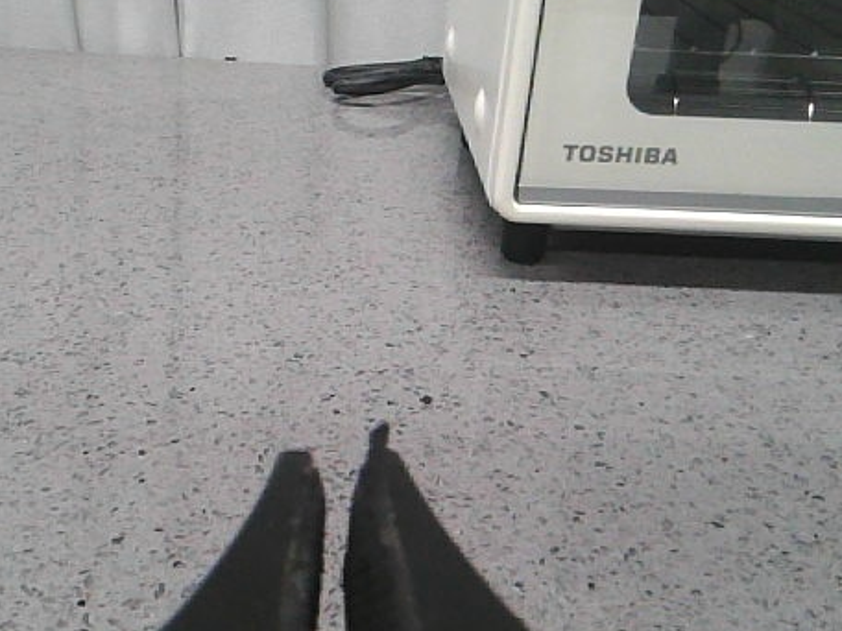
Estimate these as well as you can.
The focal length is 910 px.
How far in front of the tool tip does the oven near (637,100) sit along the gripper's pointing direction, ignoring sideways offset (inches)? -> 8.5 inches
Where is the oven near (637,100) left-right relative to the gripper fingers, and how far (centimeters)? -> 10.6 centimeters to the right
